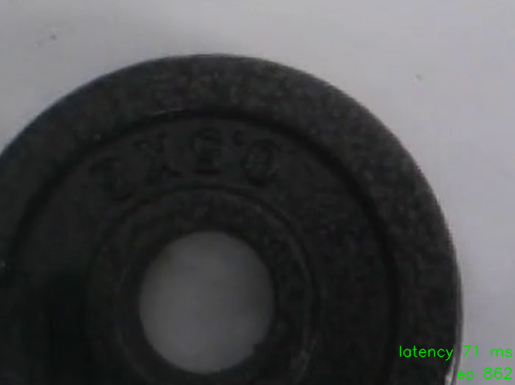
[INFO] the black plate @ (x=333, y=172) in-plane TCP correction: right: 0.1 inches; up: 1.0 inches
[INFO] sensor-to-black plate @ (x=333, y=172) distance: 4.7 inches
